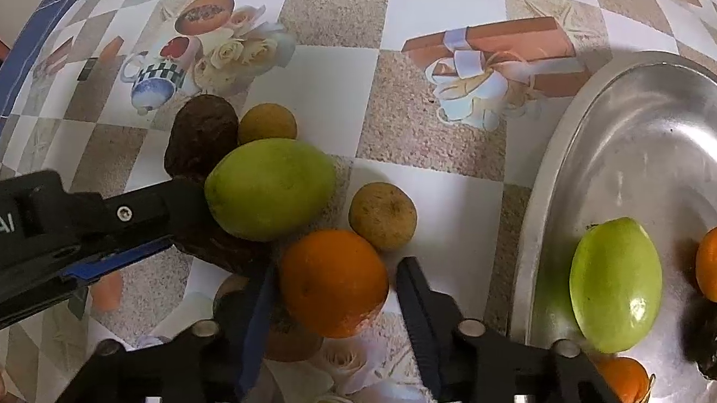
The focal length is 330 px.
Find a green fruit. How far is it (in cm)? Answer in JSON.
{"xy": [270, 186], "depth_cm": 10.9}
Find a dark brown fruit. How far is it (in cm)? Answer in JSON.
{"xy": [204, 134], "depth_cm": 13.9}
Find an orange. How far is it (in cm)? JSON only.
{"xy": [334, 276], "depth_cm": 10.2}
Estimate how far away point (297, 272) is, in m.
0.107
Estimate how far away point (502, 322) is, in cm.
11.2
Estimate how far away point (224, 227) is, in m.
0.115
